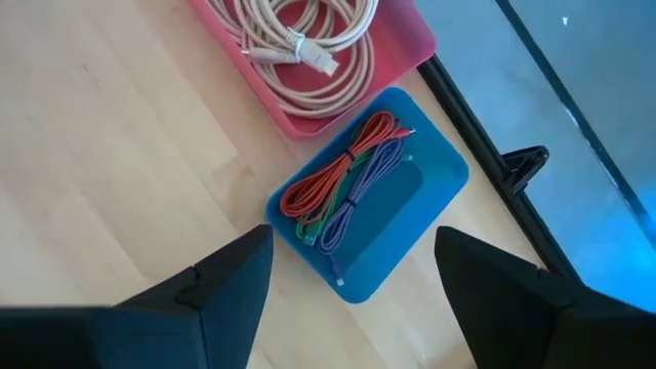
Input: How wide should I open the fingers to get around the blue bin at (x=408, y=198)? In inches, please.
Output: Approximately 5.2 in.
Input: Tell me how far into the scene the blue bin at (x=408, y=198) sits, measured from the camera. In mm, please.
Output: The camera is 394 mm from the blue bin at (x=408, y=198).
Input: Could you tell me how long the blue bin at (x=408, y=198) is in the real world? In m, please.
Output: Maybe 0.193 m.
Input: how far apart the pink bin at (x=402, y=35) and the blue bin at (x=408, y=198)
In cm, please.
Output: It comes to 19.0 cm.
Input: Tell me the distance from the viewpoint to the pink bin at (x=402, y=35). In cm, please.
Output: I'd say 38.4 cm.
